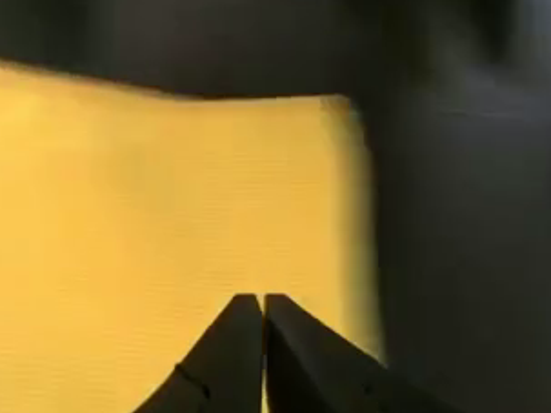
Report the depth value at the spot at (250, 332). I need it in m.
0.088 m
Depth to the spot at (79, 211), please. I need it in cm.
19.2 cm
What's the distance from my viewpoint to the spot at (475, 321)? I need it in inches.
8.1 in
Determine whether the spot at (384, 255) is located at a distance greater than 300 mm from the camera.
no
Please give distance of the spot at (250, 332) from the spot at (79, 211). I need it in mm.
122 mm
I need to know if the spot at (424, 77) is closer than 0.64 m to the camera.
yes
